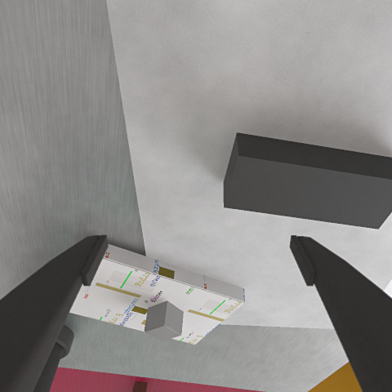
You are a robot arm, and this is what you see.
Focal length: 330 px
Is the separation between the book and the tool tip below 30 centimetres?

Yes

Up or down, in the image from the gripper's camera, to point the fingers at the cube near <164, 321>?

down

How far apart are the jaw tips and the block near <313, 181>, in cm? Leave out the unit.

13.3

What is the remaining forward travel for the fingers to reach the cube near <164, 321>, in cm? Leave out the unit.

15.5

The gripper needs to line up with the cube near <164, 321>; what side-to-side move does that take, in cm?

left 3.6

